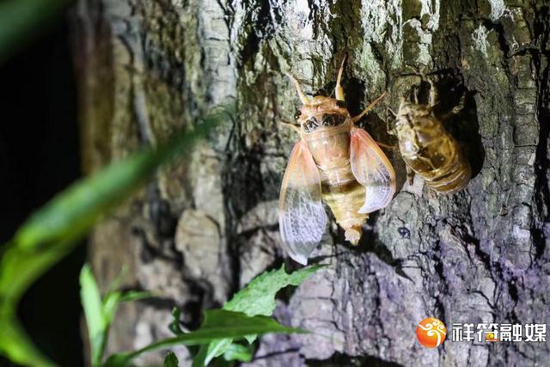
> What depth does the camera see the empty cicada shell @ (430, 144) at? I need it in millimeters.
That's 242 mm.
